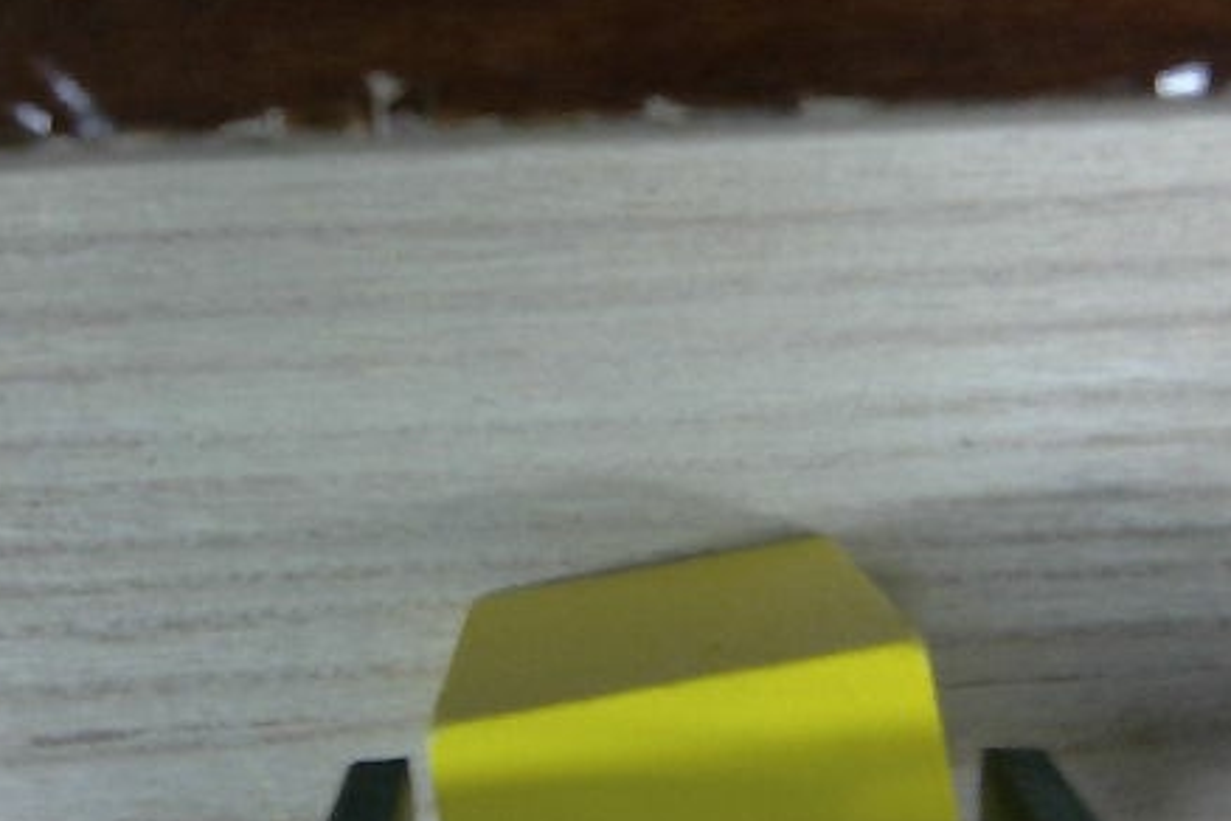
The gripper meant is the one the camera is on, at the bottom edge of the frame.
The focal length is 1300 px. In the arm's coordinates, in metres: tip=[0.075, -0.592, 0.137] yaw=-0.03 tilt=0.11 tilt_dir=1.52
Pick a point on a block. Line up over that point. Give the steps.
Block: pixel (692, 788)
Where the gripper would land: (693, 813)
Gap right in the picture ≈ -0.002 m
Gap up in the picture ≈ 0.015 m
Picture right, in the arm's axes = (cos(yaw), sin(yaw)) = (cos(-0.03), sin(-0.03)) = (1.000, -0.030)
Picture up, in the arm's axes = (-sin(yaw), cos(yaw)) = (0.030, 1.000)
Move = gap right · picture right + gap up · picture up = -0.002 · (1.000, -0.030) + 0.015 · (0.030, 1.000) = (-0.002, 0.015) m
Target = tip + move = (0.075, -0.592) + (-0.002, 0.015) = (0.073, -0.577) m
Distance to move = √((-0.002)² + 0.015²) = 0.015 m
Lined up before moving (within 0.02 m)? 0.015 < 0.02, so yes
